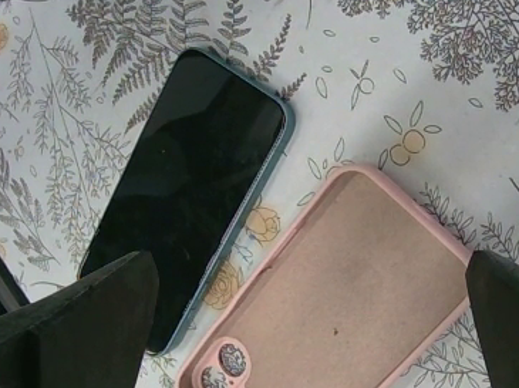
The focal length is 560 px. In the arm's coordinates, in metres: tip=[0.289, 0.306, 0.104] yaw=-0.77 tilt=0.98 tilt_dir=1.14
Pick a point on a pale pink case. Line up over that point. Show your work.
Pale pink case: pixel (360, 284)
Where the gripper would land: (405, 248)
Gap right in the picture ≈ -0.020 m
Gap up in the picture ≈ -0.015 m
Picture right, in the arm's axes = (cos(yaw), sin(yaw)) = (cos(-0.77), sin(-0.77)) = (0.718, -0.696)
Picture up, in the arm's axes = (-sin(yaw), cos(yaw)) = (0.696, 0.718)
Move = gap right × picture right + gap up × picture up = -0.020 × (0.718, -0.696) + (-0.015) × (0.696, 0.718) = (-0.025, 0.003) m
New position = tip + move = (0.289, 0.306) + (-0.025, 0.003) = (0.264, 0.309) m
Length of the move = √((-0.025)² + 0.003²) = 0.025 m
Lined up to begin with (within 0.02 m)? 0.025 ≥ 0.02, so no
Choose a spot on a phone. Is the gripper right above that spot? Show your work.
Phone: pixel (218, 131)
Where the gripper would land: (405, 248)
Gap right in the picture ≈ -0.086 m
Gap up in the picture ≈ 0.053 m
Picture right, in the arm's axes = (cos(yaw), sin(yaw)) = (cos(-0.77), sin(-0.77)) = (0.718, -0.696)
Picture up, in the arm's axes = (-sin(yaw), cos(yaw)) = (0.696, 0.718)
Move = gap right × picture right + gap up × picture up = -0.086 × (0.718, -0.696) + 0.053 × (0.696, 0.718) = (-0.025, 0.098) m
New position = tip + move = (0.289, 0.306) + (-0.025, 0.098) = (0.264, 0.404) m
Length of the move = √((-0.025)² + 0.098²) = 0.101 m
Lined up (within 0.02 m)? 0.101 ≥ 0.02, so no
